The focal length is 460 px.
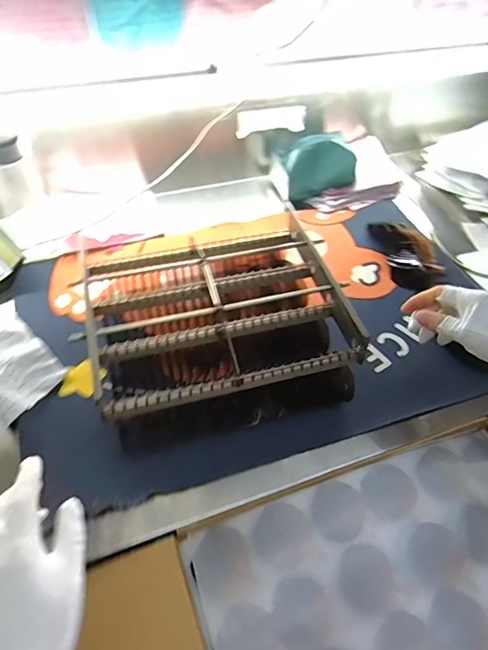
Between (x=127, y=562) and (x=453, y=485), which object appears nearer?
(x=127, y=562)

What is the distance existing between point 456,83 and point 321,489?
861 millimetres

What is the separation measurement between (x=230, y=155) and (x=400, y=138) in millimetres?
387

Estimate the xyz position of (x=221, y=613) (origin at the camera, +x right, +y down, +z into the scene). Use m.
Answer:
(-0.022, 0.279, 0.449)

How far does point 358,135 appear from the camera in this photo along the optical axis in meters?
0.948

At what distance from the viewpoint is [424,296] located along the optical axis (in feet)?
1.650

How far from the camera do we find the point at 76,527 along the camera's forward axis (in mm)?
356

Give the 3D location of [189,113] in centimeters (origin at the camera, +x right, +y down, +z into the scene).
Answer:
(-9.6, -37.3, 81.9)

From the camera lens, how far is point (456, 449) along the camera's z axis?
22.42 inches

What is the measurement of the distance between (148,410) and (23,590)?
0.214m

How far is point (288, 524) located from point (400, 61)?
0.901m

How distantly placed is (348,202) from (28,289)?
0.577 m

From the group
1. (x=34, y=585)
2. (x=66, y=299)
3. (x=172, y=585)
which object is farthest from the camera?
(x=66, y=299)

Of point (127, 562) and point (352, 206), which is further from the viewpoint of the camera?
point (352, 206)

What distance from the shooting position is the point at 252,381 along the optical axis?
0.525 metres

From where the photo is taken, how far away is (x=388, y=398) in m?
0.615

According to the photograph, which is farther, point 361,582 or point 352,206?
point 352,206

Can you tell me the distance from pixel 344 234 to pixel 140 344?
0.433 m

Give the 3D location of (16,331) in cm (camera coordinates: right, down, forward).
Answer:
(-29.1, 0.8, 59.4)

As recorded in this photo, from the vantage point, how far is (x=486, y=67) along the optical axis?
0.870 m

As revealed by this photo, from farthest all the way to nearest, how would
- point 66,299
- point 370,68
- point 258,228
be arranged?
point 370,68
point 258,228
point 66,299

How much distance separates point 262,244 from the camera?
68.7 centimetres

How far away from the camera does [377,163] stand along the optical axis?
957mm
